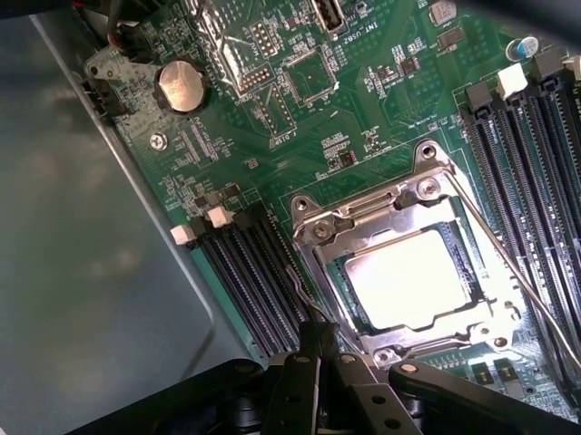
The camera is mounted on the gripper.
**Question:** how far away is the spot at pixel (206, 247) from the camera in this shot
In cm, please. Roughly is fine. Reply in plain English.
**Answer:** In camera coordinates, the spot at pixel (206, 247) has a depth of 17 centimeters.

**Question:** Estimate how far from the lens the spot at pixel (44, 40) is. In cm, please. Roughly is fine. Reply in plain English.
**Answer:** Seen from the camera, the spot at pixel (44, 40) lies at a depth of 15 centimeters.

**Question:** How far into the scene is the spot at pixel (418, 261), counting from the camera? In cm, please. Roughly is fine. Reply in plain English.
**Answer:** The camera sees the spot at pixel (418, 261) at a depth of 15 centimeters.

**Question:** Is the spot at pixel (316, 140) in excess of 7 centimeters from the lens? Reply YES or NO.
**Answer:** YES

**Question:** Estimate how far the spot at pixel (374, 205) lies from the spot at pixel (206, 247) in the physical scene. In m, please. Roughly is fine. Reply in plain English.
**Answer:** distance from the spot at pixel (206, 247) to the spot at pixel (374, 205) is roughly 0.08 meters

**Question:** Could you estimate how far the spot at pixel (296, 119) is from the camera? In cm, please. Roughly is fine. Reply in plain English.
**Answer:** The camera is separated from the spot at pixel (296, 119) by 15 centimeters.

